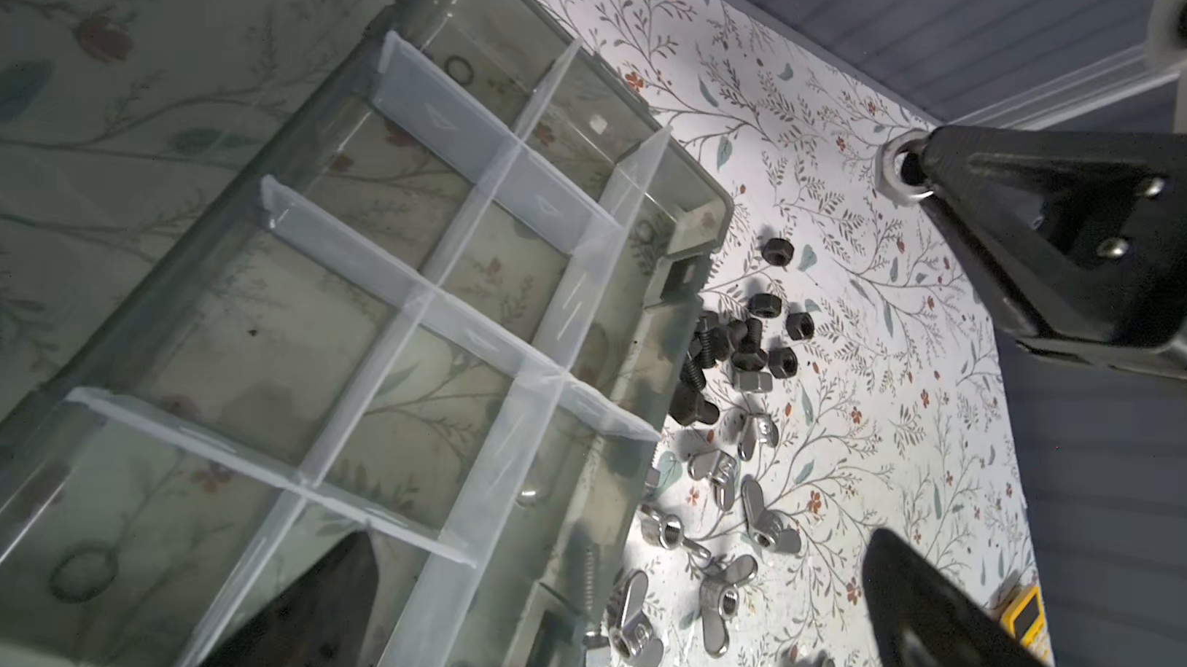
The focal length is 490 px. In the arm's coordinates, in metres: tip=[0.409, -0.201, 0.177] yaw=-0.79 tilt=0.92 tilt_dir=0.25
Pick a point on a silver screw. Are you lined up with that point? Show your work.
Silver screw: pixel (1111, 248)
Going straight down, the gripper lands at: (414, 491)
Gap right in the image: about 0.161 m
Gap up in the image: about 0.076 m
Image right, in the arm's axes = (cos(yaw), sin(yaw)) = (cos(-0.79), sin(-0.79)) = (0.704, -0.710)
Image up, in the arm's axes = (-sin(yaw), cos(yaw)) = (0.710, 0.704)
Move = gap right * image right + gap up * image up = 0.161 * (0.704, -0.710) + 0.076 * (0.710, 0.704) = (0.167, -0.061) m
Goal = tip + move = (0.409, -0.201) + (0.167, -0.061) = (0.576, -0.262) m
Distance to move = sqrt(0.167^2 + (-0.061)^2) = 0.178 m
Lined up (within 0.02 m)? 0.178 >= 0.02, so no
